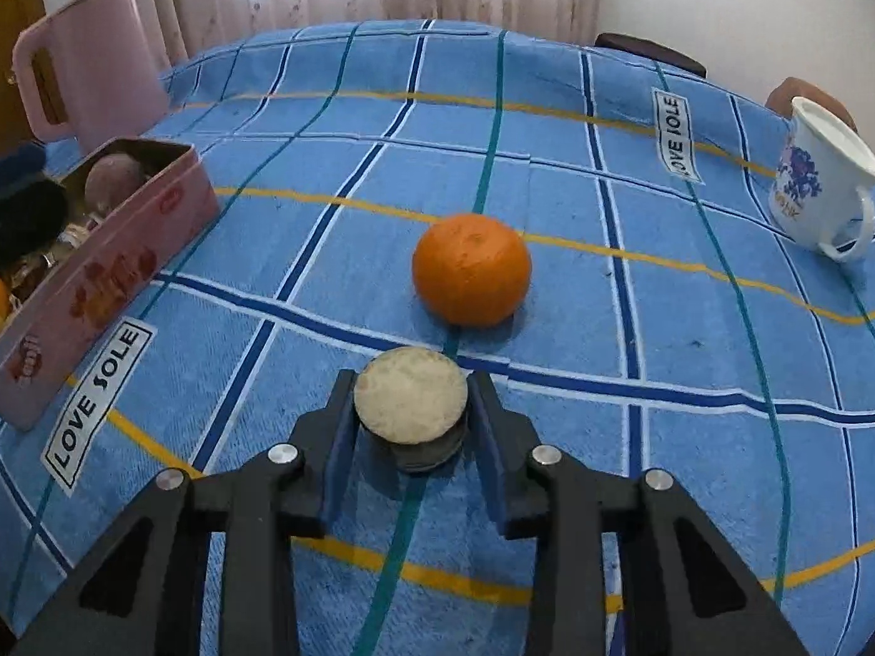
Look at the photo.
Q1. After the wrist spins the camera 360 degrees about its viewing axis, where does the pink jug appear, left or right?
A1. left

Q2. After a horizontal flip of the picture, which one should I tell a viewer is the rightmost, the pale round fruit near (411, 394) or the pink jug?
A2. the pink jug

Q3. In pixel coordinates with the origin at the top-left and y increasing downward, which has the smaller y value: the pink jug or the pale round fruit near (411, 394)?
A3. the pink jug

Q4. Suppose one were moved onto the camera's line of sight to the other, both keeping their distances. Which of the orange near (469, 261) or the pink jug would be blocked?
A4. the pink jug

Q5. Were the photo printed and hung upside down on a wall, which of the pale round fruit near (411, 394) or the pink jug would be seen nearer the ceiling?
A5. the pale round fruit

